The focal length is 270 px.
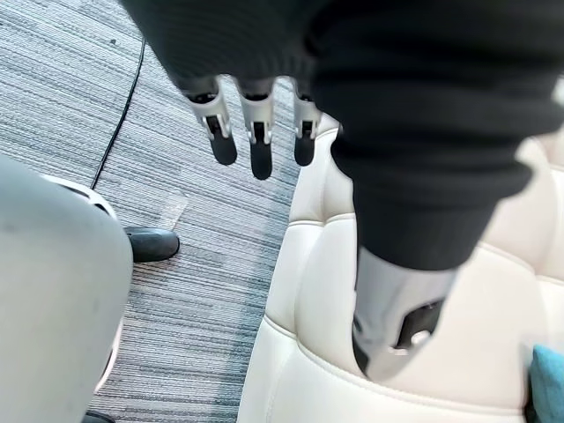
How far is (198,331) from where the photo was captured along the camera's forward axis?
60.5cm

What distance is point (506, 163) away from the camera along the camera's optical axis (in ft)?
0.167

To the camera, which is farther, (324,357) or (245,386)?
(245,386)

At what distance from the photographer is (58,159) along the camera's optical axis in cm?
51.1

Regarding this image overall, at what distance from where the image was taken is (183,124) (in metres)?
0.620

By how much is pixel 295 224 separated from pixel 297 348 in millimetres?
189

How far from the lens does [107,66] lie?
0.561m

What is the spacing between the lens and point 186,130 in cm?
62.1

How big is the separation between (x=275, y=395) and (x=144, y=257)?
14.30 inches

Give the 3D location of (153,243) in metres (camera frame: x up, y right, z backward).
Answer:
(-0.049, -0.276, -0.546)

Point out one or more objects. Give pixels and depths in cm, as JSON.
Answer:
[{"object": "sofa", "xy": [317, 265], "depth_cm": 38.1}]

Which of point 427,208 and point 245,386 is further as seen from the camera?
point 245,386

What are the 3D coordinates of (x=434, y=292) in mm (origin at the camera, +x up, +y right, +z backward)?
(-18, 36, -67)

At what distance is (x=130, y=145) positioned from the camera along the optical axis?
1.864 ft

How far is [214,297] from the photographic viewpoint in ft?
2.053

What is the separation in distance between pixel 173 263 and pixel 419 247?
0.610 m

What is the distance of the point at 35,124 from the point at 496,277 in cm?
82.9

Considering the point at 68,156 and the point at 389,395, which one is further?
the point at 68,156
